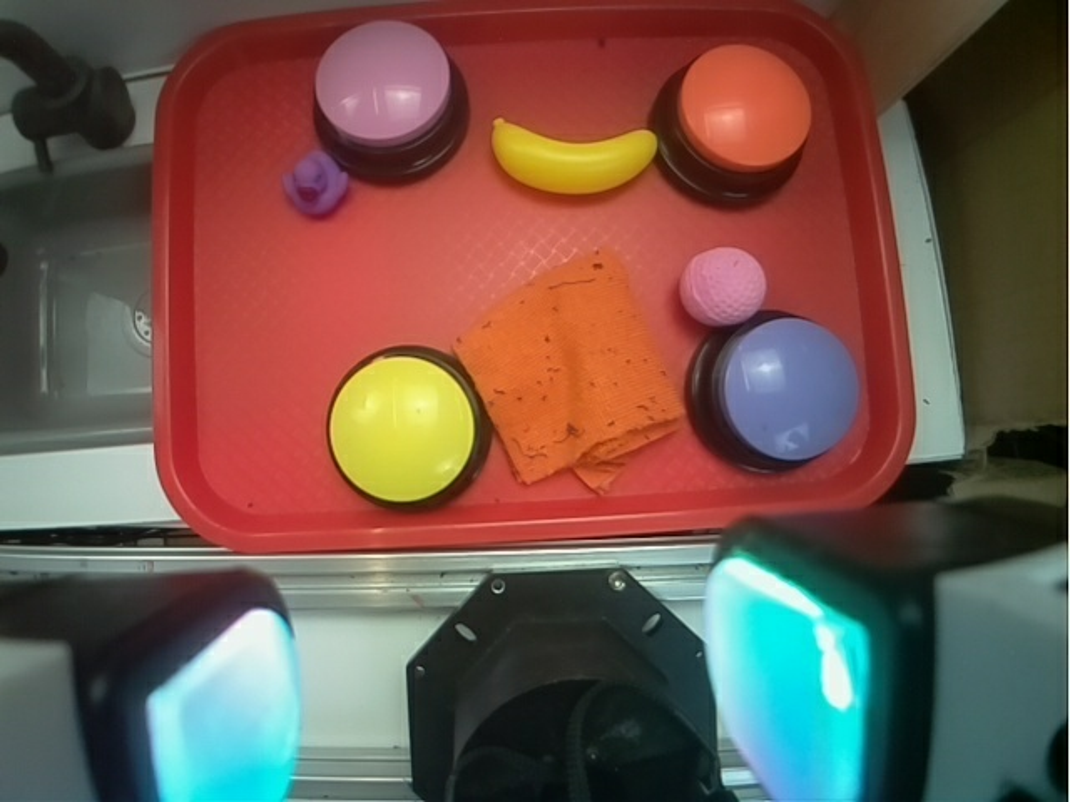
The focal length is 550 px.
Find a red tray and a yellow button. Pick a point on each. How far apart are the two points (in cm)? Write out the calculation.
Red tray: pixel (201, 500), depth ≈ 29.0 cm
Yellow button: pixel (402, 428), depth ≈ 26.5 cm
Gap in the image plane ≈ 12.1 cm
Depth gap = 29.0 - 26.5 = 2.5 cm
Straight-line distance = √(gap in the image plane² + depth gap²) = √(12.1² + 2.5²) = 12.4 cm
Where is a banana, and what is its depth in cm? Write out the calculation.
Position in the image: (574, 156)
Opposite edges: (494, 154), (649, 165)
Size in pixels = √((649 - 494)² + (165 - 154)²) = 155 px
Real size ≈ 8.4 cm
Distance = focal length × real size / size in pixels = 550 × 8.4 / 155 = 29.8 cm
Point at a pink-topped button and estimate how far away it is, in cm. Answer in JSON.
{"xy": [387, 92], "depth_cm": 28.6}
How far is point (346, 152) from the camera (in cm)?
29.9
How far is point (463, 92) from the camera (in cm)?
30.8
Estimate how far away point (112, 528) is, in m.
0.299
